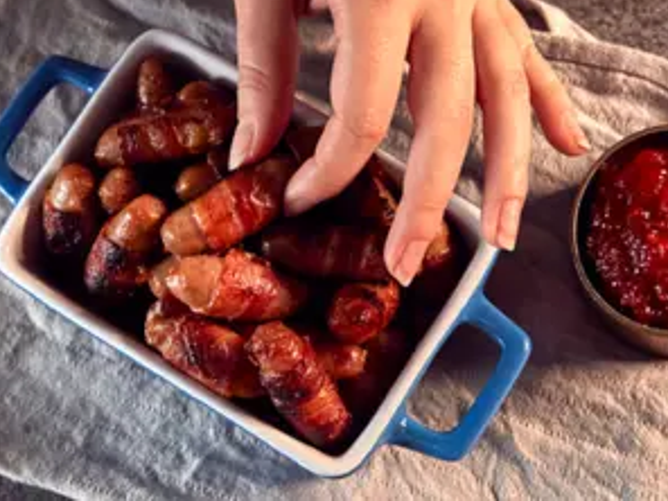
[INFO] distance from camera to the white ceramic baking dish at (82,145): 704 millimetres
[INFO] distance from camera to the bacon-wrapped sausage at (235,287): 656 millimetres
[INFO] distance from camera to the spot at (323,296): 683 millimetres
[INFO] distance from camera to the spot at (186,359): 663 millimetres
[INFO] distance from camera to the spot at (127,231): 668 millimetres
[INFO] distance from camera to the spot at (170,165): 698 millimetres
